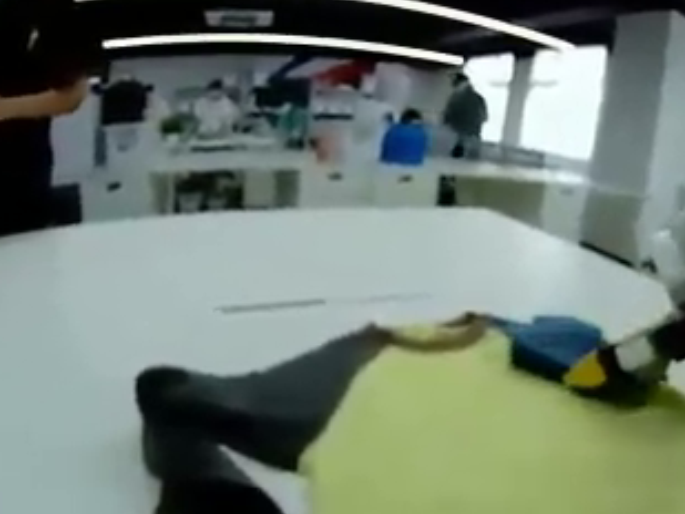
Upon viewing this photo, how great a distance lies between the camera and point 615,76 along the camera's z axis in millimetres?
3929

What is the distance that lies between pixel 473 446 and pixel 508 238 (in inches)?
28.92

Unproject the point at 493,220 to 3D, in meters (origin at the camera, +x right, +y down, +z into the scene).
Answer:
(0.372, -0.097, 1.137)

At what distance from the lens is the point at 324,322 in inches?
20.39

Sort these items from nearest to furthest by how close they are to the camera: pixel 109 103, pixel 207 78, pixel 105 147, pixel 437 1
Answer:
pixel 105 147 → pixel 109 103 → pixel 437 1 → pixel 207 78

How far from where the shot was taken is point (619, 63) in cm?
386.5

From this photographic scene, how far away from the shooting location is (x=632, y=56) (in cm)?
370.4

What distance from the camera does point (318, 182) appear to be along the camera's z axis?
245.5 cm

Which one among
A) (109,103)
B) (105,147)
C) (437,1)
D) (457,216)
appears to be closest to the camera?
(457,216)

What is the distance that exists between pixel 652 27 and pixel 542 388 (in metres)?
4.719

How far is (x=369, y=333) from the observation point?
1.546ft

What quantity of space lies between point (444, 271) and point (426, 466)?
454mm

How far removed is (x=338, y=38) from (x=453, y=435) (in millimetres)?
6678

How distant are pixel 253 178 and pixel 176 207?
879 millimetres

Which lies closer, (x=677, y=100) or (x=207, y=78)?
(x=677, y=100)

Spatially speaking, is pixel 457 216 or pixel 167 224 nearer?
pixel 167 224

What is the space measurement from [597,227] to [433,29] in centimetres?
388.8

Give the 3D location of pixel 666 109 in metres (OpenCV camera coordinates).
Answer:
(2.814, -1.507, 3.448)

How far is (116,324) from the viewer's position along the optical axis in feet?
1.657

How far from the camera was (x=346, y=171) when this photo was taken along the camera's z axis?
247.8 centimetres

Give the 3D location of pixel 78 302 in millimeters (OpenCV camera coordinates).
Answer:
(-365, 42, 566)

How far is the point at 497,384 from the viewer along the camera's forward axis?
382 millimetres

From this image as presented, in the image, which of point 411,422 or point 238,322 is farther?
point 238,322
